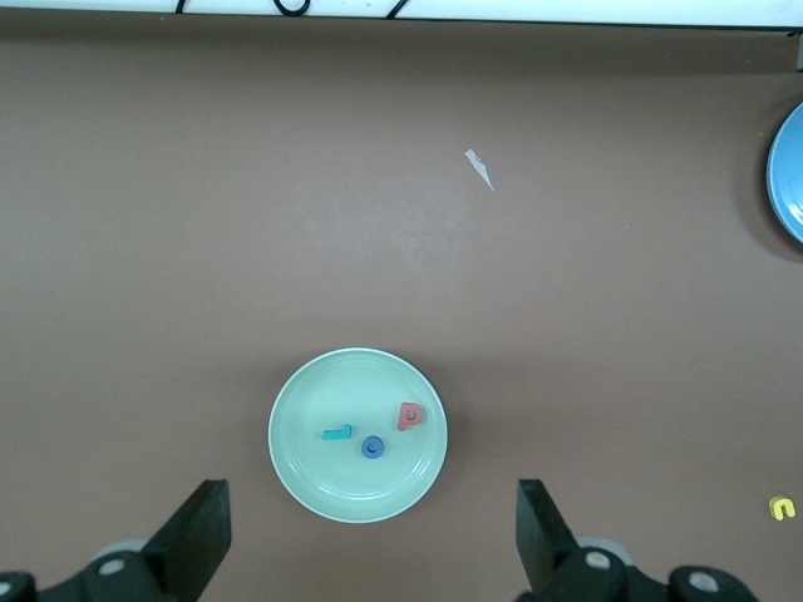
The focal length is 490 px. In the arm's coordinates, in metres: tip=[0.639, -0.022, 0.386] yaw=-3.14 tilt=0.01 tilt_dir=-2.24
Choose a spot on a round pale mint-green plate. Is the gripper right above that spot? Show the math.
Round pale mint-green plate: at (358, 388)
Where the gripper would land: (394, 334)
Offset right in the picture ≈ -0.042 m
Offset up in the picture ≈ -0.060 m
Picture right, in the arm's axes = (cos(yaw), sin(yaw)) = (cos(-3.14), sin(-3.14)) = (-1.000, -0.002)
Picture up, in the arm's axes = (-sin(yaw), cos(yaw)) = (0.002, -1.000)
Move = offset right × picture right + offset up × picture up = -0.042 × (-1.000, -0.002) + (-0.060) × (0.002, -1.000) = (0.042, 0.060) m
Goal = tip + move = (0.639, -0.022) + (0.042, 0.060) = (0.681, 0.038) m
Distance to move = √(0.042² + 0.060²) = 0.073 m
Lined up (within 0.02 m)? 0.073 ≥ 0.02, so no
